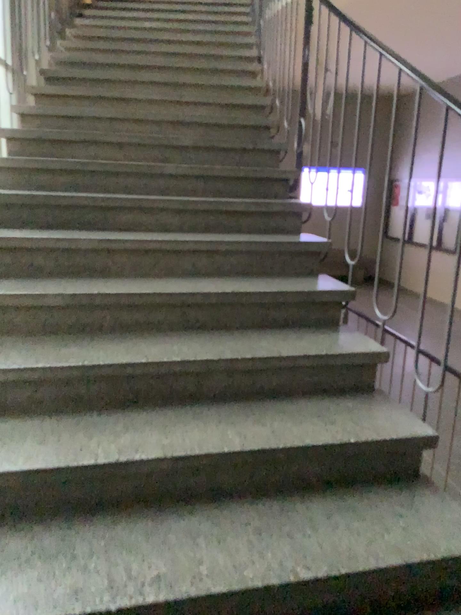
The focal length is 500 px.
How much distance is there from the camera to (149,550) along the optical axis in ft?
3.97

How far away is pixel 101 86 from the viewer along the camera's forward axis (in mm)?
3441

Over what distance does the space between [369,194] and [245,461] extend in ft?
3.48

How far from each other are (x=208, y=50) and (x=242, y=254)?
274 centimetres

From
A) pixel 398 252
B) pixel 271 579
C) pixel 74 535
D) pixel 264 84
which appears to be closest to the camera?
pixel 271 579

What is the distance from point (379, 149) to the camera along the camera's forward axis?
185 cm

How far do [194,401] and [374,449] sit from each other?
579mm

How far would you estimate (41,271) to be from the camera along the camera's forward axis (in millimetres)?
2053

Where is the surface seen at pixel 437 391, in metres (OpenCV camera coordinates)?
(0.65, 0.29, 1.59)

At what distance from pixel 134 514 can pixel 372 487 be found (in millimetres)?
696

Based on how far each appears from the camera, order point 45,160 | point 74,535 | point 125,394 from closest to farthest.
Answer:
point 74,535, point 125,394, point 45,160

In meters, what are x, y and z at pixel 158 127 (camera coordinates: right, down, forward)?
(-0.43, -1.05, 3.04)

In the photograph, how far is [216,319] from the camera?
1908 mm

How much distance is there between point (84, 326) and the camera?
1826 millimetres

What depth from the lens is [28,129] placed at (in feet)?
9.23

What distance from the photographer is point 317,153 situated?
252 centimetres

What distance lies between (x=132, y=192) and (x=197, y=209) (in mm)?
348

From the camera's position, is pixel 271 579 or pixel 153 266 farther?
pixel 153 266

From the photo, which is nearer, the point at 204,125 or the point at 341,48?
the point at 341,48

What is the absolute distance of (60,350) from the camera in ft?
5.36

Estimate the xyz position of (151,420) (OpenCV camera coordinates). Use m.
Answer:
(-0.24, 0.37, 1.54)

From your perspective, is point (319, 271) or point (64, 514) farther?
point (319, 271)

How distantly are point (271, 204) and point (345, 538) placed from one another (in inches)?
65.7
